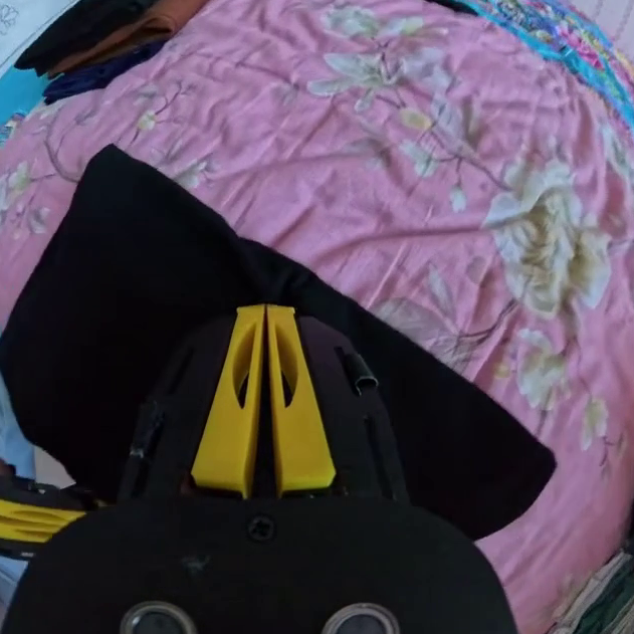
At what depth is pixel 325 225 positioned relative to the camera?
0.736 feet

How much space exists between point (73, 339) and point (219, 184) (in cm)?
19.4

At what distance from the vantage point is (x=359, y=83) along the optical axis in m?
0.246

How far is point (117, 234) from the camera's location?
0.658 feet

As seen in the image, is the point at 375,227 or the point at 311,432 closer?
the point at 311,432

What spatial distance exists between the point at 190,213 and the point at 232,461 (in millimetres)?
202

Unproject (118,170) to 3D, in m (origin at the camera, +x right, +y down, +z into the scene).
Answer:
(-0.185, -0.143, 0.203)

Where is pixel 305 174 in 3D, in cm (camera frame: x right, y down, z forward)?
(-0.6, -12.5, 23.0)

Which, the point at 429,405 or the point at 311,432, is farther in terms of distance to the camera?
the point at 429,405

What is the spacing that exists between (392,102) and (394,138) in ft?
0.174

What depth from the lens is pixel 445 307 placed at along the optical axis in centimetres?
21.5

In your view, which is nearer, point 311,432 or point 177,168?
point 311,432

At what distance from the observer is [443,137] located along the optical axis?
9.48 inches

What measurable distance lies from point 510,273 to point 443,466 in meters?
0.168

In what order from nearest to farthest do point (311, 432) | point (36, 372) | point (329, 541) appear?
1. point (329, 541)
2. point (311, 432)
3. point (36, 372)

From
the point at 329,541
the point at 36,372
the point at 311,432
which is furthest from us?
the point at 36,372

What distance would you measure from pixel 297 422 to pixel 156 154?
293 mm

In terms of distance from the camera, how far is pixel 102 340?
7.48 inches

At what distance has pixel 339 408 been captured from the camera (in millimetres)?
77

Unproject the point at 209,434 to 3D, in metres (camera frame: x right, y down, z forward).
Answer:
(-0.026, 0.030, 0.065)

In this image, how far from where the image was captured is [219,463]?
0.059 metres

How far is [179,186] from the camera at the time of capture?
0.205 m

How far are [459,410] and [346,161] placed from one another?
224 millimetres
